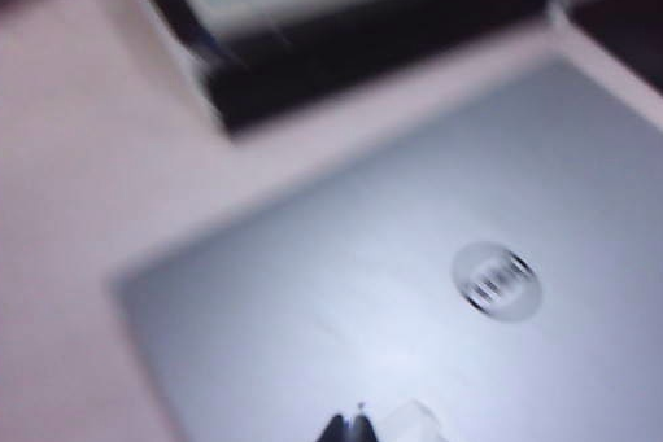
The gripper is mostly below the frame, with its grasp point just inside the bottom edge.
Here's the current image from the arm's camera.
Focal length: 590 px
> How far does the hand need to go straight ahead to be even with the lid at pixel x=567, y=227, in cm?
20.7 cm
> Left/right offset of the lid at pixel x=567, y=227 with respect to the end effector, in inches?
right by 3.7 in
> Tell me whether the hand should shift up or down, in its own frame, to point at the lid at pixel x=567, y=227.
down
